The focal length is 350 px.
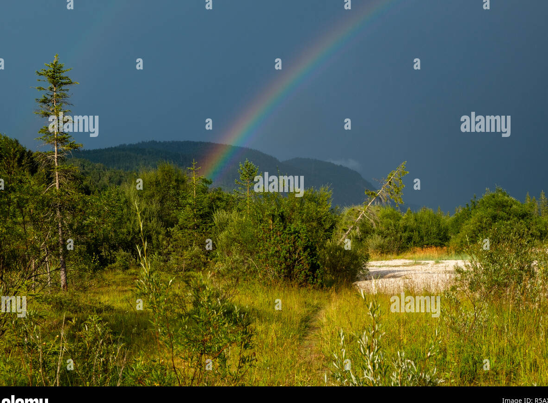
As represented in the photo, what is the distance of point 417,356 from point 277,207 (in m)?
7.50

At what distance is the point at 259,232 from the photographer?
35.3ft

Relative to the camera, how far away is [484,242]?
319 inches

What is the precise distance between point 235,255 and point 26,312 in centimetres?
732

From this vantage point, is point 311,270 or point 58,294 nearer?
point 58,294

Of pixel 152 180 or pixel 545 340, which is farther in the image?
pixel 152 180

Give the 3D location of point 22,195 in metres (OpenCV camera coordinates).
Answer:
(-4.40, -0.09, 6.21)

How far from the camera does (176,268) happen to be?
583 inches

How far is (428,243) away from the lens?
109 feet

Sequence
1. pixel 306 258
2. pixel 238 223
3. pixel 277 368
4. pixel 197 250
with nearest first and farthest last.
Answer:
1. pixel 277 368
2. pixel 306 258
3. pixel 238 223
4. pixel 197 250

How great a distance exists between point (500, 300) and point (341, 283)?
482 cm

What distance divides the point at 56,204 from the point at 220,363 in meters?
7.86

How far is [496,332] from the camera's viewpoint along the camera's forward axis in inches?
196

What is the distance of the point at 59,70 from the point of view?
1478 centimetres

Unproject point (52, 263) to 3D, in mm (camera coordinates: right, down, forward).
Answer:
(-6427, 1800, 10216)

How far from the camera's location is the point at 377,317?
281cm

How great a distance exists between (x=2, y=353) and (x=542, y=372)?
668 centimetres

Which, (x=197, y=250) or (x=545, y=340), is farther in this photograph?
(x=197, y=250)

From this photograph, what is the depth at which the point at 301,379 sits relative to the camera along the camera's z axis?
3657mm

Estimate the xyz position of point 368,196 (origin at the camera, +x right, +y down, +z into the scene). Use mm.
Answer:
(4317, -226, 15961)

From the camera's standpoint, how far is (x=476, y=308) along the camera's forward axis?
17.9ft

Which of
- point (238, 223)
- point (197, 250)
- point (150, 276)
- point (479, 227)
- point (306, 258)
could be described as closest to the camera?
point (150, 276)

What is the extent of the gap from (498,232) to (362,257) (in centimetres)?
434
